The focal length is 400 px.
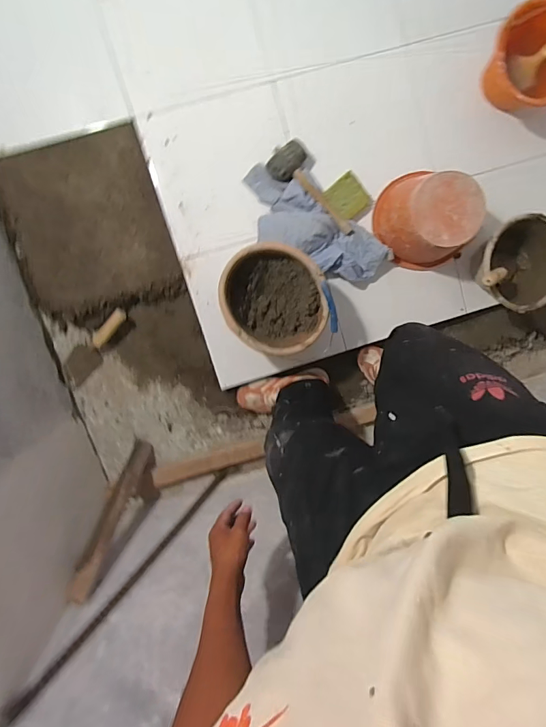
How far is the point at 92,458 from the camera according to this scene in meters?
1.27

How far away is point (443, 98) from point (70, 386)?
1438mm

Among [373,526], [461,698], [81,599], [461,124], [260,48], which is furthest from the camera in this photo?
[461,124]

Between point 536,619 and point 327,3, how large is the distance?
1476 millimetres

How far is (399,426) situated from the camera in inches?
22.65

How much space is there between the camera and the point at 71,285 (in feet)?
3.77

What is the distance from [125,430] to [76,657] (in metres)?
0.63

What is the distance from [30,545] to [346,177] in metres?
1.20

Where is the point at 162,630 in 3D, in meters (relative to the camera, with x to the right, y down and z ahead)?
(-0.219, 0.525, 0.845)

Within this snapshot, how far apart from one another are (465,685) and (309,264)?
35.68 inches

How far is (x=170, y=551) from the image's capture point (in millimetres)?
1065

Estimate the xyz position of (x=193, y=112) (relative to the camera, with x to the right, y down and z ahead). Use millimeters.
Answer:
(-224, -716, 1097)

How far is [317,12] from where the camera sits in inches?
43.06

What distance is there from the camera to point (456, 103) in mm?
1166

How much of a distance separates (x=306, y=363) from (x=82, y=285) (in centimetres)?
69.1

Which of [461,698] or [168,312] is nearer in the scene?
[461,698]

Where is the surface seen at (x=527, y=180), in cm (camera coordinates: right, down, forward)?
(81.8, -59.7, 124.6)

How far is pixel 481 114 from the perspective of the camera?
118.0 cm

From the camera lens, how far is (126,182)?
3.645 feet

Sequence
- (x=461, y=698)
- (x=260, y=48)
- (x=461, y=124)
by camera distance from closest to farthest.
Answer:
(x=461, y=698) → (x=260, y=48) → (x=461, y=124)

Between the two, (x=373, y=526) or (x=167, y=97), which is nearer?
(x=373, y=526)

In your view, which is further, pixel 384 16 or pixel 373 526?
pixel 384 16

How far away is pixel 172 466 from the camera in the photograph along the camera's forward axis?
4.223ft
